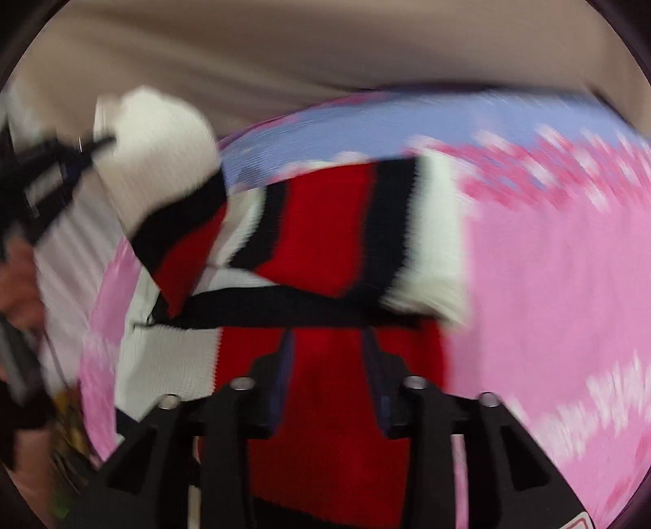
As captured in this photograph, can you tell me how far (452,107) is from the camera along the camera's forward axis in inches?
10.81

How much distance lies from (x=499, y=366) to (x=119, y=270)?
744mm

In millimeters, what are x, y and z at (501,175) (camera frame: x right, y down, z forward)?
(188, -101, 208)

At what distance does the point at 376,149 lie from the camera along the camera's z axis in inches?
11.59

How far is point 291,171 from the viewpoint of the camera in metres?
0.341

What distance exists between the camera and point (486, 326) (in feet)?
0.544

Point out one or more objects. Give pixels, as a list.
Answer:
- white sleeve (159,147)

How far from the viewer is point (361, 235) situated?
0.745 feet

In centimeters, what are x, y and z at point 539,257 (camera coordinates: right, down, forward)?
(18.9, -1.1, 16.3)

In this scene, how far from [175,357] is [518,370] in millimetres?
363

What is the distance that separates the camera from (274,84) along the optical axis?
382 millimetres

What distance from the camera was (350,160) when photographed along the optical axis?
0.992ft

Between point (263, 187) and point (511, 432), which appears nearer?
point (511, 432)

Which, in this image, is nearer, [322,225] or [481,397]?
[481,397]

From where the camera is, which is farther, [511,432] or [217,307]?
[217,307]

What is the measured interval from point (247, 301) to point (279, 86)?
41.2 cm

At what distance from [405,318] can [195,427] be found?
0.167 m

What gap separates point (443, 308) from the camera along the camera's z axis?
0.574 feet
